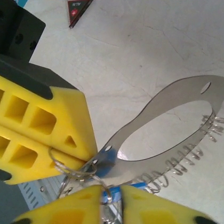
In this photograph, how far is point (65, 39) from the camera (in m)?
0.42

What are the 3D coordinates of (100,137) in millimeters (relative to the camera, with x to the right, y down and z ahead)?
(-18, 40, 333)

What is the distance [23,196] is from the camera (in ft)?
1.30

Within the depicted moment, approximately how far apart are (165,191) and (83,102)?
0.21 m

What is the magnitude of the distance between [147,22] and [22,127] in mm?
295

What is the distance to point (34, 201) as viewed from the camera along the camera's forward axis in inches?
14.94

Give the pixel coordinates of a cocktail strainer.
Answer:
[178,91]

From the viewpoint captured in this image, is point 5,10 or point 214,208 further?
point 214,208

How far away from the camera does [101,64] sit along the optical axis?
0.36 meters

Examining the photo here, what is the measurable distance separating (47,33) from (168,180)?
0.38 meters

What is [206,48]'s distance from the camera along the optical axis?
0.28 metres

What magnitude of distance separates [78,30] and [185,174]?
31.4 centimetres

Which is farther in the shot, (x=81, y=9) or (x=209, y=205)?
(x=81, y=9)

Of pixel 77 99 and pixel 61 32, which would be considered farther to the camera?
pixel 61 32

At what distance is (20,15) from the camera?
121mm

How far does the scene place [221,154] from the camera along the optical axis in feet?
0.80

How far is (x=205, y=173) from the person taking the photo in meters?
0.25

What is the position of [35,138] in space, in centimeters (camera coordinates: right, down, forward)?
(-3.4, 1.2, 9.3)
